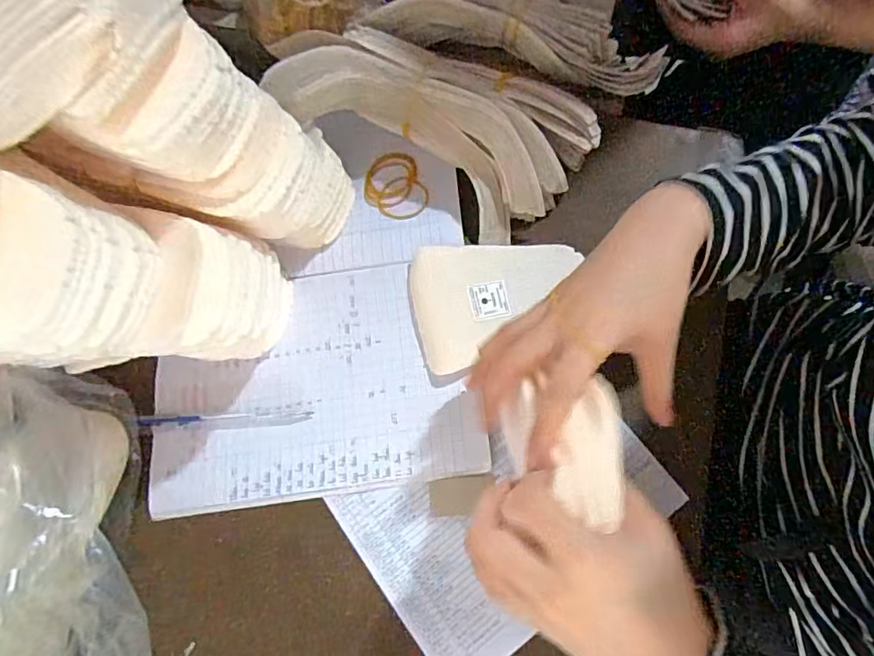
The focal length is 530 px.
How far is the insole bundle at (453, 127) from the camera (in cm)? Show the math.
Endpoints: (284, 40), (546, 216)
Physical size ~ 25.0 cm
Apparent size = sqrt((546 - 284)**2 + (216 - 40)**2) = 316 px
Distance from the camera = focal length * physical size / apparent size = 530 * 25.0 / 316 = 41.9 cm
